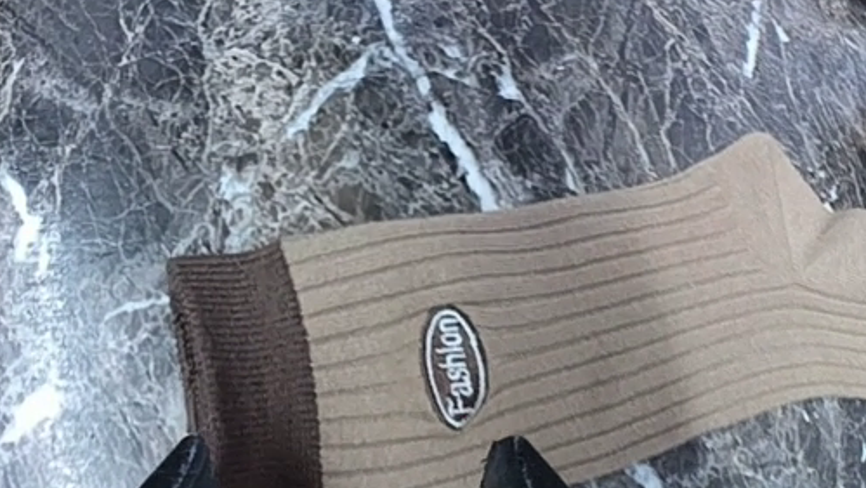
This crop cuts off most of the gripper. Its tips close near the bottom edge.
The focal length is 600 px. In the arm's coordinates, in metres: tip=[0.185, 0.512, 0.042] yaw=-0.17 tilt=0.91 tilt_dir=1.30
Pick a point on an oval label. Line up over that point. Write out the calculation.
Oval label: at (457, 372)
Where the gripper would land: (339, 462)
Offset right in the picture ≈ 0.027 m
Offset up in the picture ≈ 0.020 m
Picture right, in the arm's axes = (cos(yaw), sin(yaw)) = (cos(-0.17), sin(-0.17)) = (0.986, -0.169)
Picture up, in the arm's axes = (-sin(yaw), cos(yaw)) = (0.169, 0.986)
Move = offset right × picture right + offset up × picture up = 0.027 × (0.986, -0.169) + 0.020 × (0.169, 0.986) = (0.030, 0.015) m
Target = tip + move = (0.185, 0.512) + (0.030, 0.015) = (0.215, 0.527) m
Distance to move = √(0.030² + 0.015²) = 0.034 m
Lined up to begin with (within 0.02 m)? 0.034 ≥ 0.02, so no
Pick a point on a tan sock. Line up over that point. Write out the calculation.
Tan sock: at (630, 322)
Where the gripper would land: (339, 462)
Offset right in the picture ≈ 0.076 m
Offset up in the picture ≈ 0.030 m
Picture right, in the arm's axes = (cos(yaw), sin(yaw)) = (cos(-0.17), sin(-0.17)) = (0.986, -0.169)
Picture up, in the arm's axes = (-sin(yaw), cos(yaw)) = (0.169, 0.986)
Move = offset right × picture right + offset up × picture up = 0.076 × (0.986, -0.169) + 0.030 × (0.169, 0.986) = (0.080, 0.017) m
Target = tip + move = (0.185, 0.512) + (0.080, 0.017) = (0.265, 0.529) m
Distance to move = √(0.080² + 0.017²) = 0.082 m
Lined up to begin with (within 0.02 m)? 0.082 ≥ 0.02, so no
